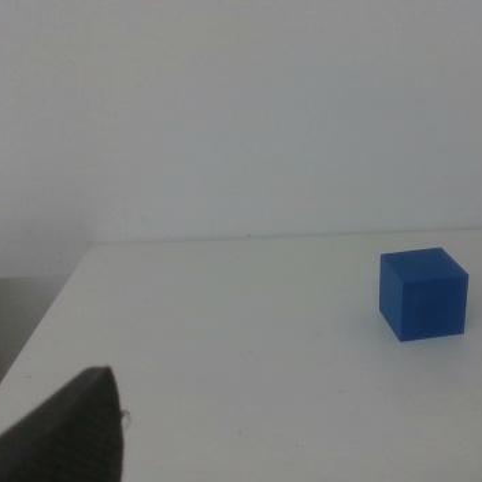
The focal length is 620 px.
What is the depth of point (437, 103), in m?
0.595
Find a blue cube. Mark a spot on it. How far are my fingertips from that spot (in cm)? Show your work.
Where the fingertips would meet: at (314, 408), depth: about 11.9 cm
Blue cube: at (423, 280), depth: about 44.4 cm
Forward = object depth - fingertip depth = 44.4 - 11.9 = 32.5 cm
Right of the fingertips: about 8.9 cm
Down from the fingertips: about -0.7 cm
Straight-line distance = sqrt(forward^2 + right^2 + down^2) = sqrt(32.5^2 + 8.9^2 + (-0.7)^2) = 33.7 cm
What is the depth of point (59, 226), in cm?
64.3
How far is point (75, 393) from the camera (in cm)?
10.3
